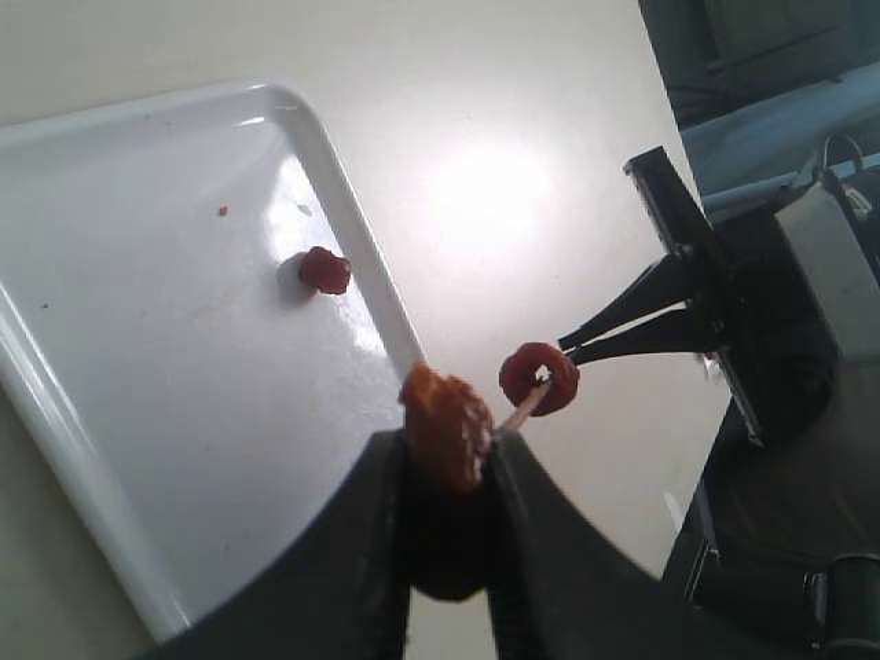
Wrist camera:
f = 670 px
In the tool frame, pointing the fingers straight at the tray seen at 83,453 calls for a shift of 12.9 centimetres to the left and 6.6 centimetres down.
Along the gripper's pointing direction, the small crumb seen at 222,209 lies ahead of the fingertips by 20.5 centimetres.
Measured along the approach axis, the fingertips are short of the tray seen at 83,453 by 11.0 centimetres.
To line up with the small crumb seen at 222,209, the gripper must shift left.
